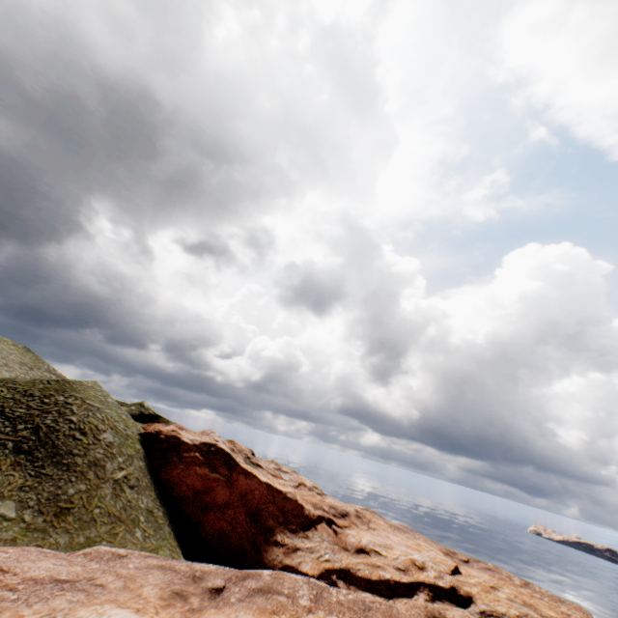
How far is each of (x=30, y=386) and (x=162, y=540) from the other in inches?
828

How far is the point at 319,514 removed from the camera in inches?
1667

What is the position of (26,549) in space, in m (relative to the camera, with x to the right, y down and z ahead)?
(-17.01, 14.51, 18.61)

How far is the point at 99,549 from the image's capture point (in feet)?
68.4

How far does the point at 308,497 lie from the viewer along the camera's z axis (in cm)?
4719

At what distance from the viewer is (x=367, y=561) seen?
3562cm

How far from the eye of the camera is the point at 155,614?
17375 mm

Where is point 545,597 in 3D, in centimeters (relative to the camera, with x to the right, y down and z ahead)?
(3636, 4440, 4759)

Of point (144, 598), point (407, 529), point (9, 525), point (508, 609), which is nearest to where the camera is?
point (144, 598)

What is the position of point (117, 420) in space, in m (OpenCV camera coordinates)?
(-22.18, 12.90, 35.75)

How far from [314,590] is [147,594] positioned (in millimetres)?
11955

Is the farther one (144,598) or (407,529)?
(407,529)

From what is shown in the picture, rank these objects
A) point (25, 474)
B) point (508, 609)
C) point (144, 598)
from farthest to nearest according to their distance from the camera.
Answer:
point (508, 609), point (25, 474), point (144, 598)

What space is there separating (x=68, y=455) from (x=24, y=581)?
1334 cm

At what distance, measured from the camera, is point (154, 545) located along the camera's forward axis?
87.6 feet

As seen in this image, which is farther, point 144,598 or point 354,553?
point 354,553

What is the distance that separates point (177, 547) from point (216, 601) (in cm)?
1043

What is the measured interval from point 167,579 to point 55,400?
22.5m

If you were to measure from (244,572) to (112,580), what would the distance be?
30.2 ft

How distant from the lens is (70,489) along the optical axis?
2525 centimetres

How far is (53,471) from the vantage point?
25641 mm

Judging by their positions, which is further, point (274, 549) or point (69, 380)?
point (69, 380)

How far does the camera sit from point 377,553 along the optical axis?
130 ft
